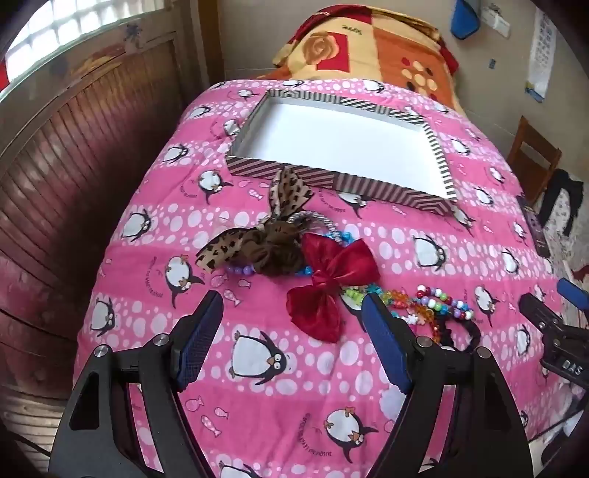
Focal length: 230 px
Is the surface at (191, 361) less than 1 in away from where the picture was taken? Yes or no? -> No.
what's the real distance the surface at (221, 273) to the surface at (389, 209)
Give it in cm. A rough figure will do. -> About 23 cm.
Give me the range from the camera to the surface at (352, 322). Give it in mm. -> About 209 mm.
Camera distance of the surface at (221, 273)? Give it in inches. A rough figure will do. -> About 9 in.
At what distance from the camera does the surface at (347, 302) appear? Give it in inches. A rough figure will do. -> About 9 in.
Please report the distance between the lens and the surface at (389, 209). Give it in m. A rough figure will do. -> About 0.28 m.
